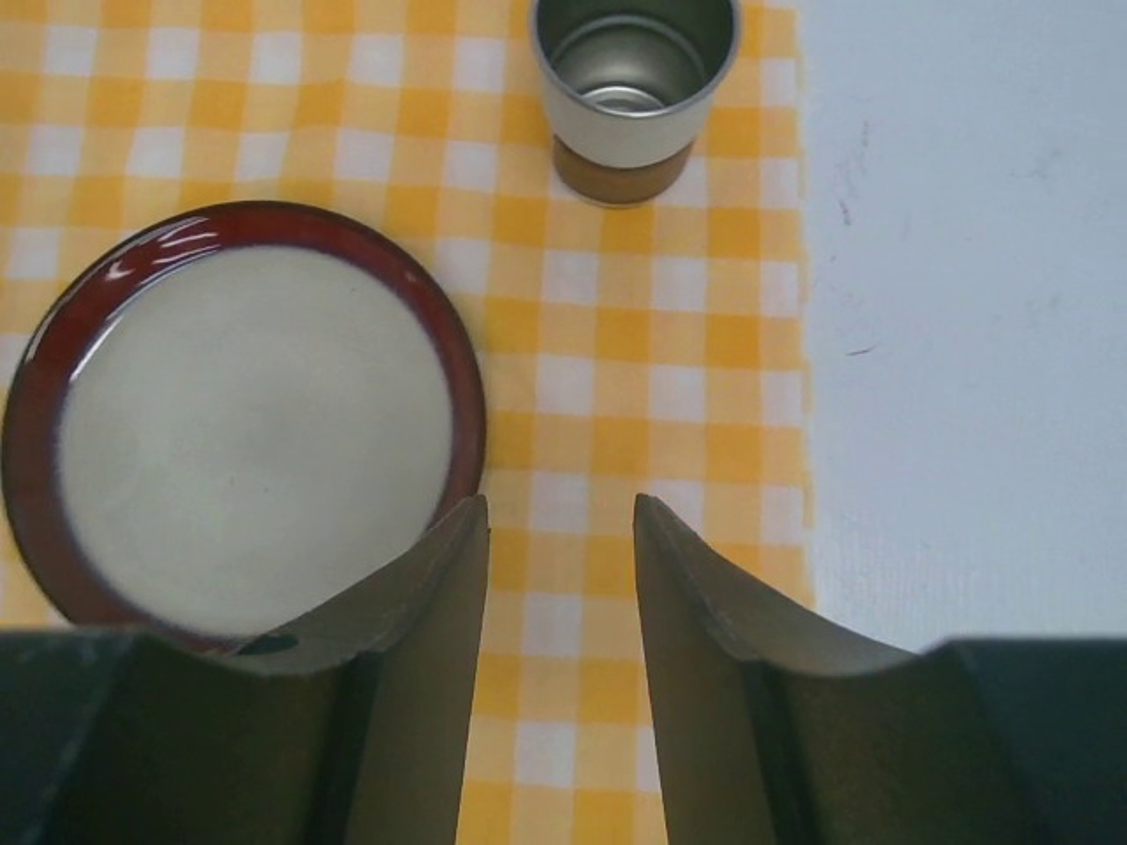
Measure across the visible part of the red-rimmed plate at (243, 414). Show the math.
Real span ≈ 20.1 cm
Edge pixels: (18, 542), (441, 293)
Span in the image = √((441 − 18)² + (542 − 293)²) = 491 px
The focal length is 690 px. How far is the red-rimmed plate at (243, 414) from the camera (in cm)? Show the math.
Depth = focal length × real span / span in the image = 690 × 20.1 / 491 = 28.2 cm
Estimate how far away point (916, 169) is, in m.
0.327
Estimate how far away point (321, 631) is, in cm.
7.7
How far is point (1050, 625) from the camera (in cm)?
29.3
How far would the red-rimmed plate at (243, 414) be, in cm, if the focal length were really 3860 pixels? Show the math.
Depth = focal length × real span / span in the image = 3860 × 20.1 / 491 = 158.0 cm
